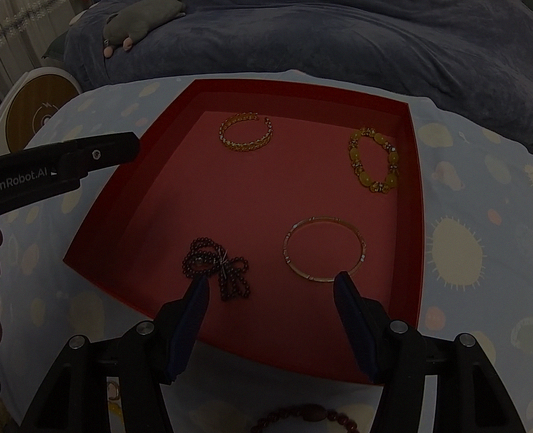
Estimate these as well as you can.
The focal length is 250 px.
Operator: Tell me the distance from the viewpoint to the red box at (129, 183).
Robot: 20.6 centimetres.
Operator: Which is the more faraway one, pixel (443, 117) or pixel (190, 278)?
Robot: Pixel (443, 117).
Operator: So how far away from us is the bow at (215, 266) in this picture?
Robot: 18.0 centimetres.
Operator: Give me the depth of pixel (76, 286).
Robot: 18.5 centimetres.
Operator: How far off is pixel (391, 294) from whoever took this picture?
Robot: 15.6 centimetres.
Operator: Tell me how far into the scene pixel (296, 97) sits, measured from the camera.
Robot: 24.3 centimetres.
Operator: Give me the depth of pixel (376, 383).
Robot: 6.1 centimetres.
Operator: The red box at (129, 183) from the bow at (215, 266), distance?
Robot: 11.5 centimetres.
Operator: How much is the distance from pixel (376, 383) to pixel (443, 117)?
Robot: 33.3 centimetres.
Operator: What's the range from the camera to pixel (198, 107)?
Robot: 27.9 centimetres.
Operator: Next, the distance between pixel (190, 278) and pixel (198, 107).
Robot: 20.7 centimetres.
